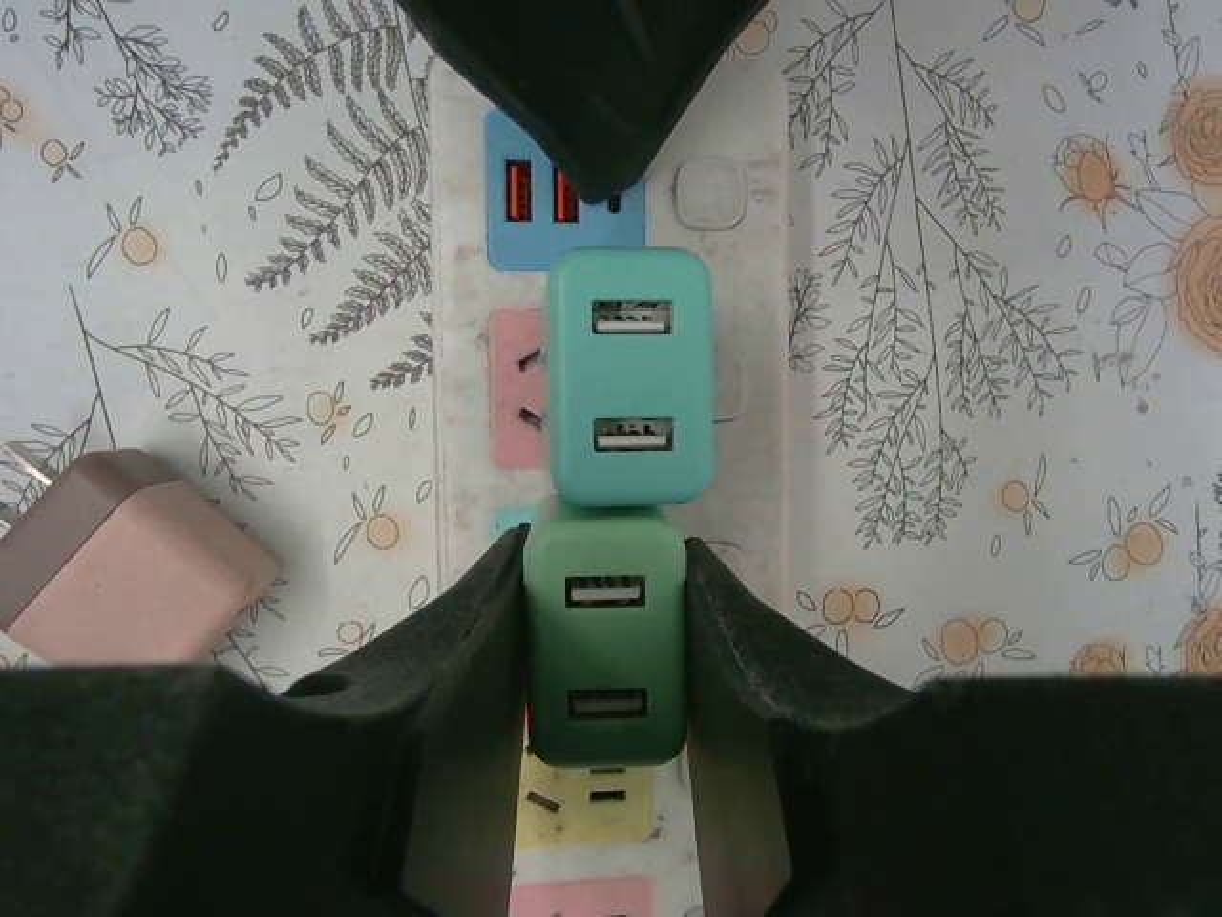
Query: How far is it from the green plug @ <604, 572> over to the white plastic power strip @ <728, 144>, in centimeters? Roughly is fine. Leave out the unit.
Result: 10
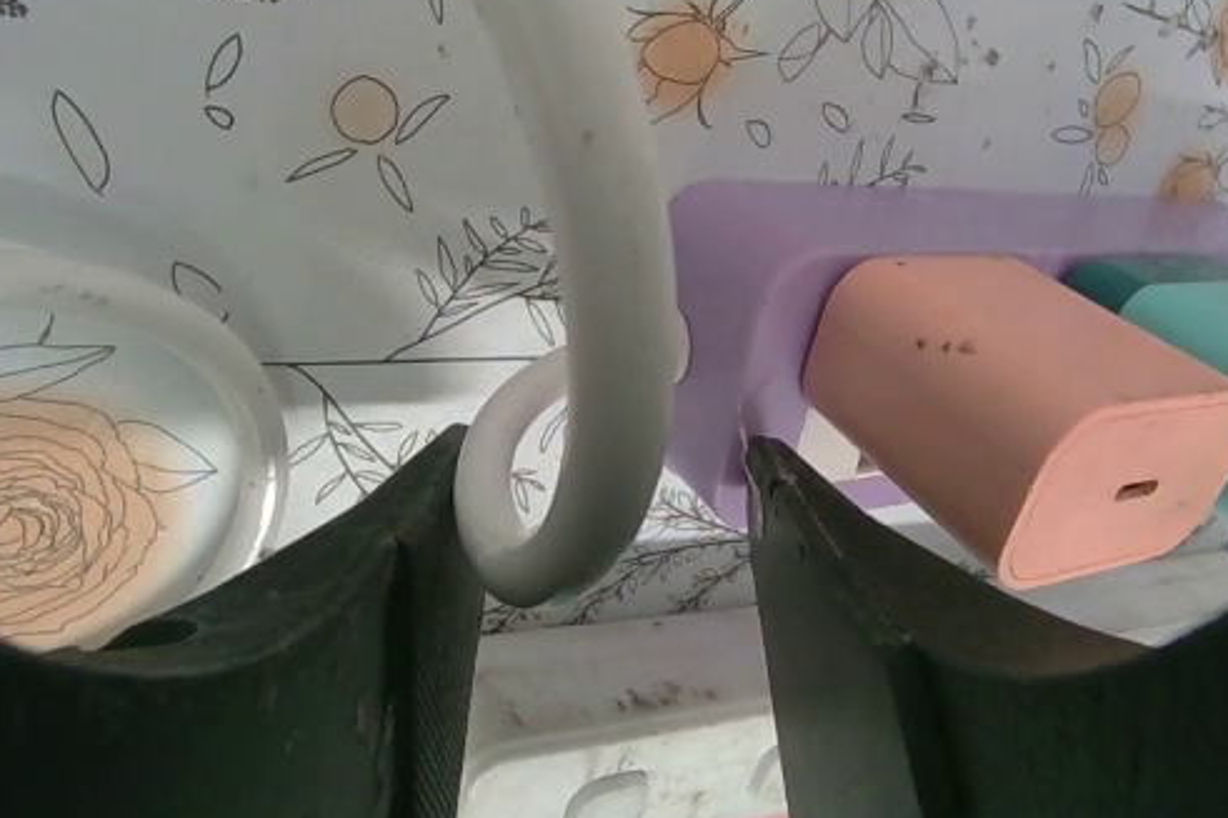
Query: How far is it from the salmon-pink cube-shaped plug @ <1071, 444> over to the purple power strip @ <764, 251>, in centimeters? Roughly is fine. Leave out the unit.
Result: 5
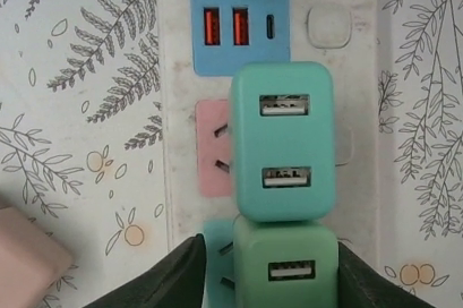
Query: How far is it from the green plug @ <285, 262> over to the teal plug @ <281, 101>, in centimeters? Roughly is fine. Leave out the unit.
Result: 4
